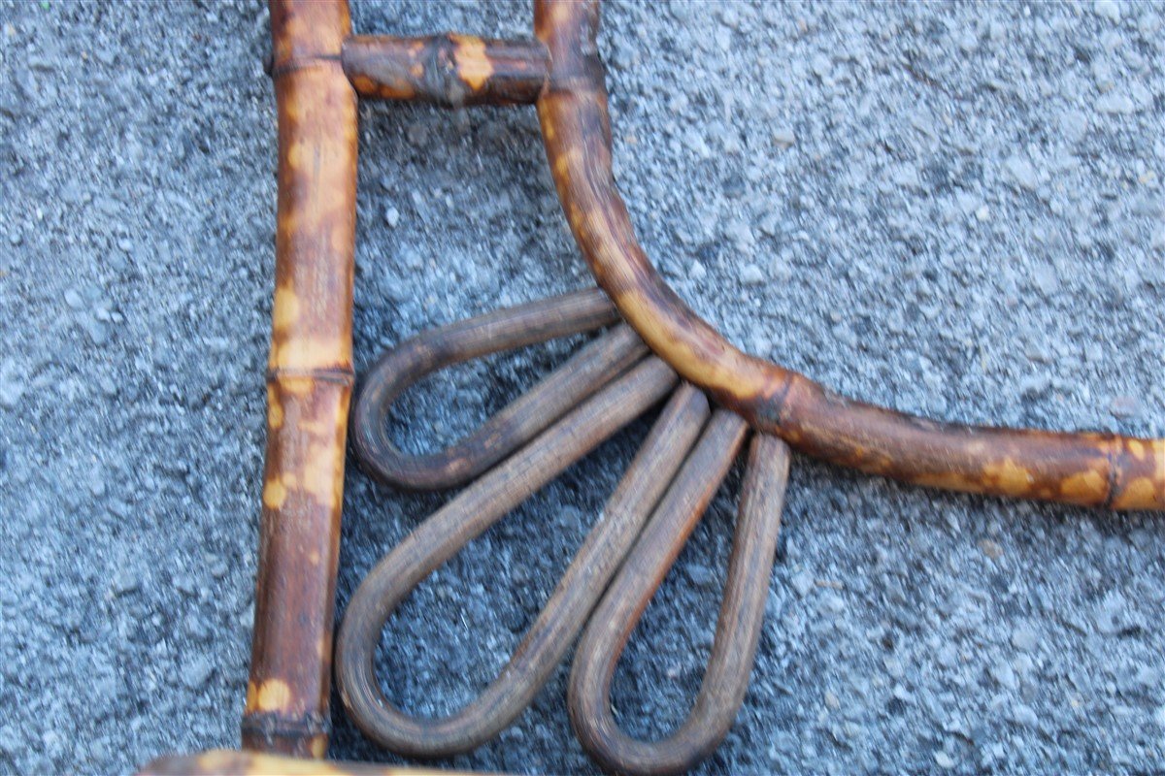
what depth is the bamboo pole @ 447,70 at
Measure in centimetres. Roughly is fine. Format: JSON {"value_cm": 58}
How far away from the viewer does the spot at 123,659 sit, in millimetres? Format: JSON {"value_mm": 594}
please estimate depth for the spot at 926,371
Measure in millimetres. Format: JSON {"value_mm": 607}
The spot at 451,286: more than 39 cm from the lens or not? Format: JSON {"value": true}
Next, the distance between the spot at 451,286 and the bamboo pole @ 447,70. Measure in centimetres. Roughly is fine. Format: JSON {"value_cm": 7}
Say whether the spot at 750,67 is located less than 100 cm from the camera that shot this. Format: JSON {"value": true}
